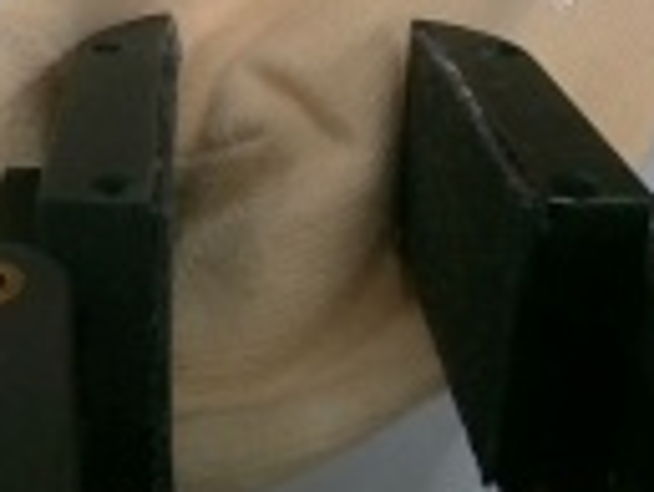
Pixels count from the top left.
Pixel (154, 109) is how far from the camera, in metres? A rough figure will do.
about 0.08m
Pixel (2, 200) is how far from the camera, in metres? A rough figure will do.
about 0.09m
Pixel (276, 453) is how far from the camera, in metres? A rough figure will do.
about 0.10m
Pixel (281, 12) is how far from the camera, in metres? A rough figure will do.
about 0.10m
